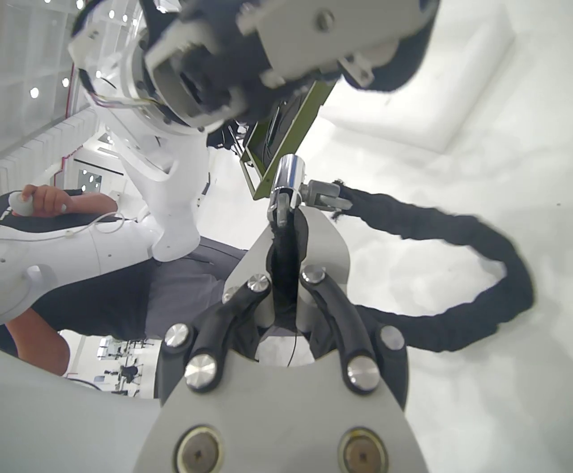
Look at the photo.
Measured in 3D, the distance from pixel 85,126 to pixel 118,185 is 159.2 cm.
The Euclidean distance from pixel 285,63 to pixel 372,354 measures 9.2 cm.
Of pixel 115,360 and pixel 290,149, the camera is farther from pixel 115,360.
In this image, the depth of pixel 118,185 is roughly 546.7 cm.
